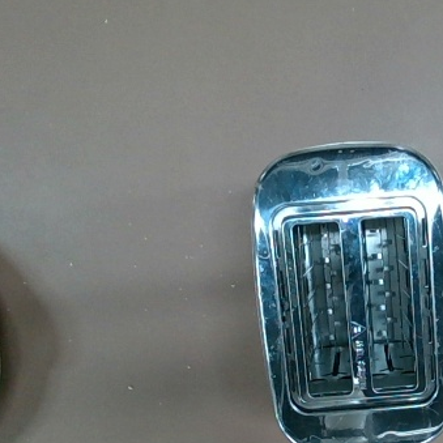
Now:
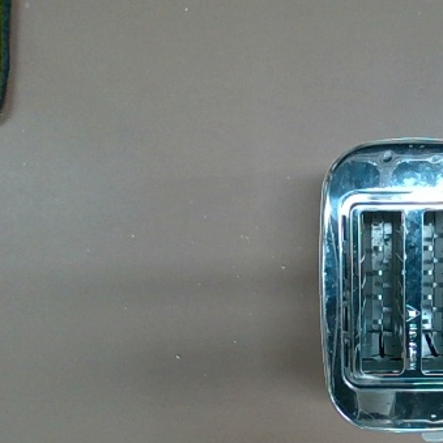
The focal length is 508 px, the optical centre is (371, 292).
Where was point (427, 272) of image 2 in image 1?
[378, 281]
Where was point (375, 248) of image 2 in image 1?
[324, 260]
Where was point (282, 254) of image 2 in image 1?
[231, 272]
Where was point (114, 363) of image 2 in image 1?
[63, 400]
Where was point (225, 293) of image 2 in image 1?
[174, 317]
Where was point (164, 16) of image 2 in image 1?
[83, 30]
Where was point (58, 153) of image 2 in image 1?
out of view
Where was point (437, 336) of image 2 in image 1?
[395, 347]
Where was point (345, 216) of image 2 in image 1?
[277, 231]
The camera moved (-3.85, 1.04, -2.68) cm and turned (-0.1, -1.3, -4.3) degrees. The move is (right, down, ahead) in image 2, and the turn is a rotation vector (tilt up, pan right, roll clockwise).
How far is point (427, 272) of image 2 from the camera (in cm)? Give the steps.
In image 1: (378, 281)
Lens distortion: small
Corrected for the turn = (378, 281) rotated by (0.1, 1.3, 4.3) degrees = (390, 281)
Disparity in x = 390 - 427 = -37 px
Pixels from centre = 390 - 371 = 19 px
Depth = (focal length · move right - pixels from centre · move ahead) / disparity = (508 · (-3.85) - 19 · (-2.68)) / (-37) = (-1955.8 - (-50.92)) / (-37) = -1904.88 / (-37) = 51.5 cm
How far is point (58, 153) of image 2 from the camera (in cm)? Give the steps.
In image 1: out of view, so can't triangulate
Estimated depth ≈ 58.5 cm
